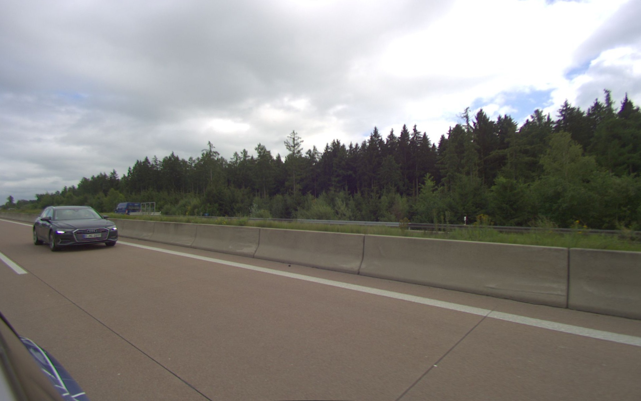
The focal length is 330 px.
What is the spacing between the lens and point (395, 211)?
49.5 m

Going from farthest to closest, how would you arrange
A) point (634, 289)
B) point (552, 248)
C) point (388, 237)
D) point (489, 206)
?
point (489, 206)
point (388, 237)
point (552, 248)
point (634, 289)

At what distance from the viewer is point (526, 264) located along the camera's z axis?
5060 mm

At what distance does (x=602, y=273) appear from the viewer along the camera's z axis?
177 inches

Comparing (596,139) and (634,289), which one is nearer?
(634,289)

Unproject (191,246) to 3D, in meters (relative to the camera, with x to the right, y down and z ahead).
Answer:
(-4.28, 1.56, 11.51)

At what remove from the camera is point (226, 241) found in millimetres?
10353

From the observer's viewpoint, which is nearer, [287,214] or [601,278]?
[601,278]

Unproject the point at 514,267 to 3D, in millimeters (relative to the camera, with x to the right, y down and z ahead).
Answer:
(3106, 1035, 5199)

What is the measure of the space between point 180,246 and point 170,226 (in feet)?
4.73

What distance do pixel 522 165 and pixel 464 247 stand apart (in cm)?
6948

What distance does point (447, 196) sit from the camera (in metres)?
44.1

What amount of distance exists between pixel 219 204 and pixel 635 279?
254 feet

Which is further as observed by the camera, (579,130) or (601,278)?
(579,130)

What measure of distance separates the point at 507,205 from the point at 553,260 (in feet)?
111

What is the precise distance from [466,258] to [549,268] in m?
1.17

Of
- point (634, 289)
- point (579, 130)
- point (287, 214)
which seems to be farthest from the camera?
point (579, 130)

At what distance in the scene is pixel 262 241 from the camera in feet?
30.3

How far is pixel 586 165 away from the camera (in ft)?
102

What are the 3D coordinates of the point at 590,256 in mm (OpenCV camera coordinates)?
(3811, 767, 4611)

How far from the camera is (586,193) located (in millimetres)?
30302

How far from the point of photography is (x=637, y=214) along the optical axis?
97.2 ft

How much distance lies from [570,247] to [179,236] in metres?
11.6
